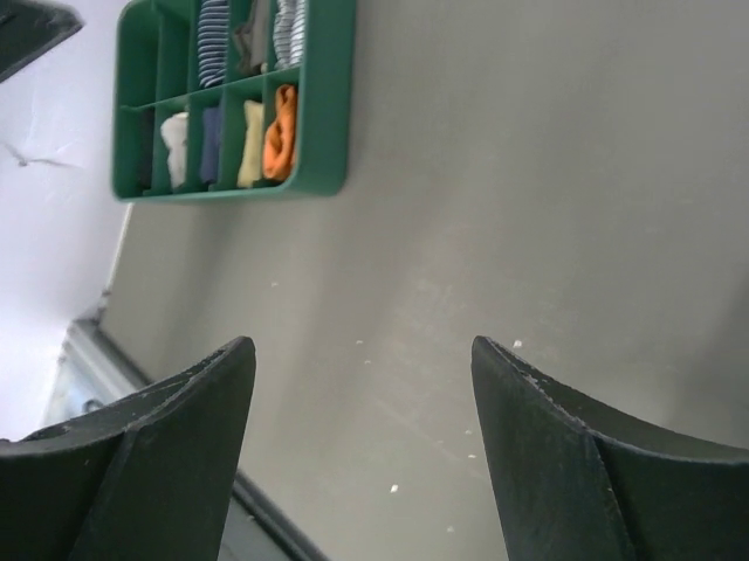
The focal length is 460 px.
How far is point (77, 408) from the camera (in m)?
0.763
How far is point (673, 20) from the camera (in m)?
0.318
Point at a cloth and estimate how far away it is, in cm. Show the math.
Position in the image: (279, 157)
Edge pixels: (278, 179), (282, 85)
Size in the image = sqrt((282 - 278)^2 + (179 - 85)^2) = 94 px
Real size: about 9.5 cm
Depth = focal length * real size / size in the image = 460 * 9.5 / 94 = 46.5 cm
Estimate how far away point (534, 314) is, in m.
0.367
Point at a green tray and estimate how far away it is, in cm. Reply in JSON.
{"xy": [157, 32], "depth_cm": 56.6}
